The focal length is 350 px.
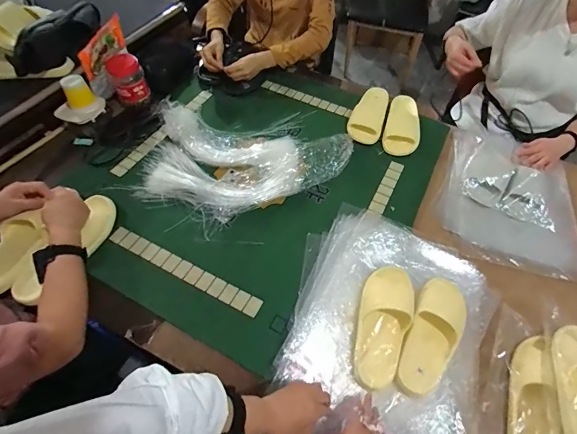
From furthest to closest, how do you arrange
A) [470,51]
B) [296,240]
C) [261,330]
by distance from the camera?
[470,51], [296,240], [261,330]

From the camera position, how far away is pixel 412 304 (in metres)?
0.676

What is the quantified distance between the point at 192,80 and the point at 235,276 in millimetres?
683

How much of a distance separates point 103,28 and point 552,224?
1.201 metres

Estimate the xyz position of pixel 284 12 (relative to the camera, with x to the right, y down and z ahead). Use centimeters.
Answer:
(-1.0, -69.2, 113.9)

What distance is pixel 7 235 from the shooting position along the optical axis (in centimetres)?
81.1

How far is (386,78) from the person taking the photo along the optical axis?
2.049m

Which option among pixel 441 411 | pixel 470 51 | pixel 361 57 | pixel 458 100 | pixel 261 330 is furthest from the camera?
pixel 361 57

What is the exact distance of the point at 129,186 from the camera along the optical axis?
2.964ft

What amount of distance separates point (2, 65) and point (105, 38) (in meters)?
0.249

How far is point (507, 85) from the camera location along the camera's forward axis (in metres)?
0.998

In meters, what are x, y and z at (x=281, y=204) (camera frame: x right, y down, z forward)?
(-0.013, -0.033, 0.875)

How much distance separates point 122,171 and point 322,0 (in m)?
0.796

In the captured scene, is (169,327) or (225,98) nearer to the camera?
(169,327)

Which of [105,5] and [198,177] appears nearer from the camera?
[198,177]

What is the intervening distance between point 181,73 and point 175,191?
493 mm

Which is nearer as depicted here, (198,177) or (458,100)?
(198,177)

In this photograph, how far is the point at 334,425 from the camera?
0.602 metres

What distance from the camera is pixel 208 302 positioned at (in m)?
0.753

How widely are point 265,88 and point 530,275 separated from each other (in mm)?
897

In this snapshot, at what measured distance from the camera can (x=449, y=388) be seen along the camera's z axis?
0.627m

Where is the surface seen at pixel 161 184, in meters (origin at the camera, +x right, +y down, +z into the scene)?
(-0.313, -0.086, 0.905)

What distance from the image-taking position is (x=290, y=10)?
1.129 meters
